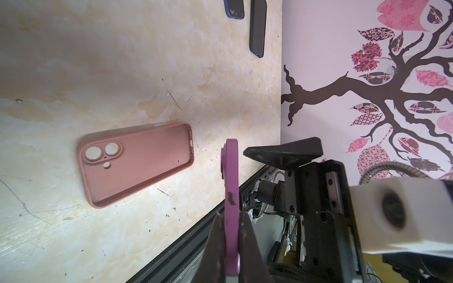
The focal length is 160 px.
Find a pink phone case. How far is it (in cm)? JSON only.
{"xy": [154, 152], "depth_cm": 23.5}
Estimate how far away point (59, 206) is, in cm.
15.9
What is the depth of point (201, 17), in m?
0.288
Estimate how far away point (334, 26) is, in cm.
57.4
